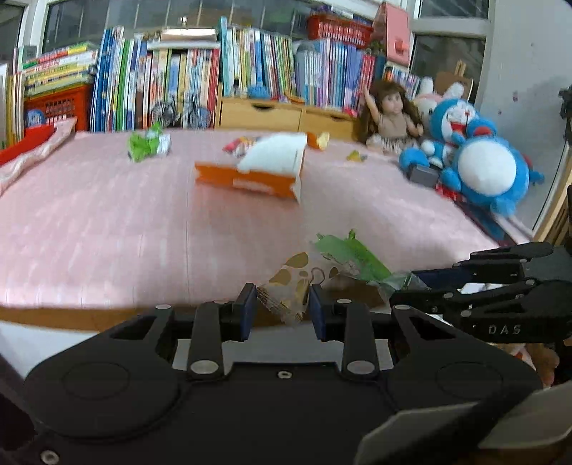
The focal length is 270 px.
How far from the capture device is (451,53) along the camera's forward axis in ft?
2.226

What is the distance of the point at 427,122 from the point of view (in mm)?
691

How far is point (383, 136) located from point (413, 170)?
10.43 inches

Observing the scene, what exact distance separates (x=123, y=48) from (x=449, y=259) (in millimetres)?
835

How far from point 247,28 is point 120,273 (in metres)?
0.760

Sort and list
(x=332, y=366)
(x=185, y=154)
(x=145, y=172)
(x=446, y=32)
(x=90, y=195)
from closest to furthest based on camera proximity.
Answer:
(x=332, y=366)
(x=90, y=195)
(x=145, y=172)
(x=185, y=154)
(x=446, y=32)

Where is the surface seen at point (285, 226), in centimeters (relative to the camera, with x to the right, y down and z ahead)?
(0.2, 0.0, 29.1)

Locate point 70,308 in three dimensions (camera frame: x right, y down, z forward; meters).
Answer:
(-0.164, 0.063, 0.150)

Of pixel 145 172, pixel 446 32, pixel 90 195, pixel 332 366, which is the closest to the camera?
pixel 332 366

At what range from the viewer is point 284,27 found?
83.2 cm

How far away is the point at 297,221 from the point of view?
0.305 m

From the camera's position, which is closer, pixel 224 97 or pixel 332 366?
pixel 332 366

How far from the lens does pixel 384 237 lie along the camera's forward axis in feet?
1.007

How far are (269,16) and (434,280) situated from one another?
104.5cm

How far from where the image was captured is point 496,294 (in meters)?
0.121

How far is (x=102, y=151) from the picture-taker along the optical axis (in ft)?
1.395

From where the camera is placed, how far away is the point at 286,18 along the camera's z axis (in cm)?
81.0

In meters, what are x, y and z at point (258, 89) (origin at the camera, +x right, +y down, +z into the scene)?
(-0.073, -0.388, 0.693)

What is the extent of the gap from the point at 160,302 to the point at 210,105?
0.635 m

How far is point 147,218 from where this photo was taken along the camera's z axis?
260 millimetres

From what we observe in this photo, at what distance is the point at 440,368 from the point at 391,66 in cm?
92.3

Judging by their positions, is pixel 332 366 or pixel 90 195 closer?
pixel 332 366
